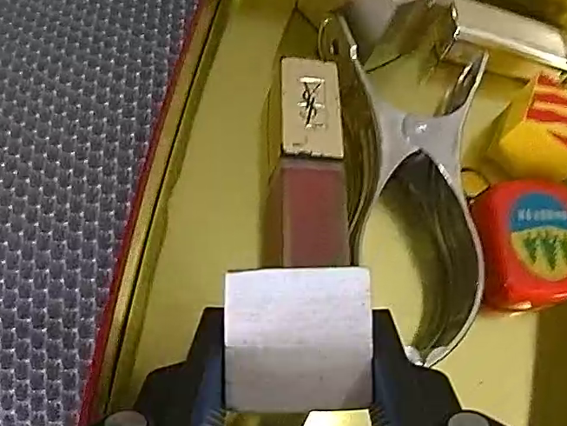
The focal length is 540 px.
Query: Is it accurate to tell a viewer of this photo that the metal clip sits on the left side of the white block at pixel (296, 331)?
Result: No.
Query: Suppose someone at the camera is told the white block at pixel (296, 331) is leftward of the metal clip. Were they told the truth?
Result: Yes.
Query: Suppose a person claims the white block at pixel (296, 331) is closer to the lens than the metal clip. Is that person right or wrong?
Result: Right.
